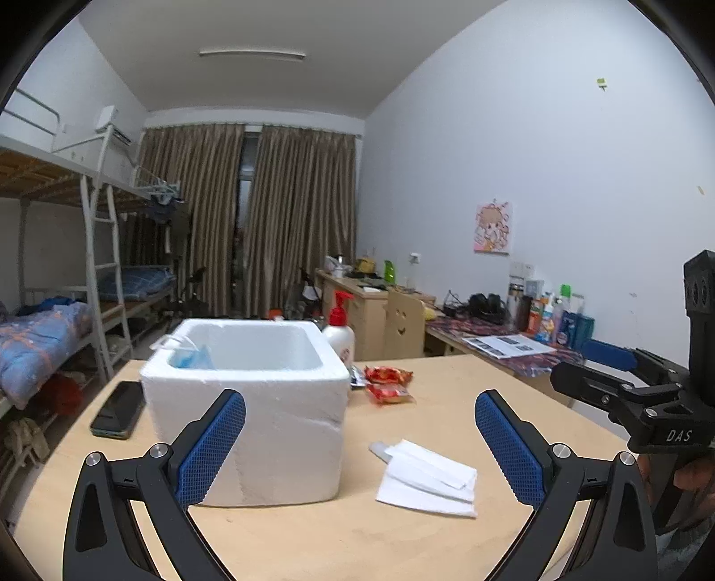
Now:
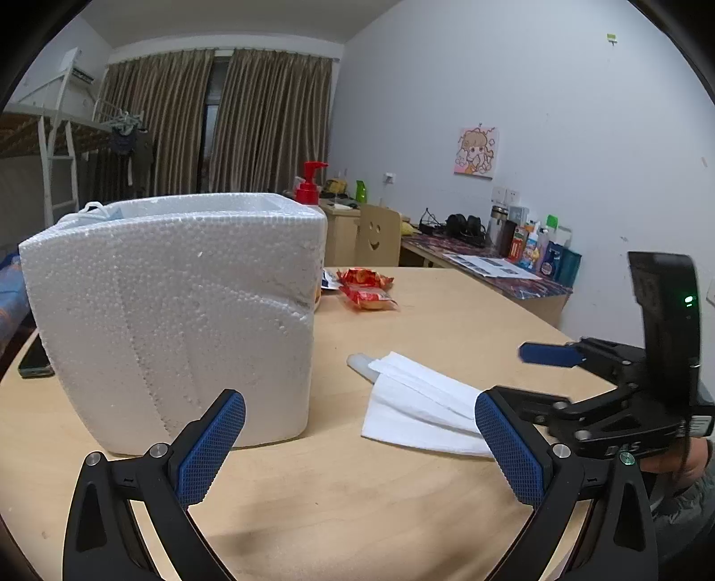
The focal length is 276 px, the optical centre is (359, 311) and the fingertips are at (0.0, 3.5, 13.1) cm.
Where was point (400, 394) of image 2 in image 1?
[407, 471]
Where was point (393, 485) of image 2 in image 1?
[395, 531]
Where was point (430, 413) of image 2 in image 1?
[428, 485]
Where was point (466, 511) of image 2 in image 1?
[446, 551]
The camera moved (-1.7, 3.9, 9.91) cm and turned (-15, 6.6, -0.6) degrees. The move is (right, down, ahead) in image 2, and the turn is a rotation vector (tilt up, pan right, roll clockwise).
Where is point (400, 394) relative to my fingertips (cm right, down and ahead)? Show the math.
Same point in image 1: (407, 471)
Lens distortion: too large to triangulate
Depth ≈ 23.9 cm
Right of the camera ≈ 3.7 cm
Down from the camera ≈ 7.5 cm
From the fingertips = (right, down, depth) - fingertips = (3.7, 7.5, 23.9) - (0.0, 3.5, 13.1) = (3.7, 4.0, 10.8) cm
If I closed now, would that point be between the fingertips? no
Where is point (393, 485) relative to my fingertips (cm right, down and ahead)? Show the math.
Same point in image 1: (395, 531)
Lens distortion: too large to triangulate
Depth ≈ 16.4 cm
Right of the camera ≈ 2.4 cm
Down from the camera ≈ 12.2 cm
From the fingertips = (right, down, depth) - fingertips = (2.4, 12.2, 16.4) - (0.0, 3.5, 13.1) = (2.4, 8.7, 3.3) cm
If I closed now, would that point be between the fingertips? no
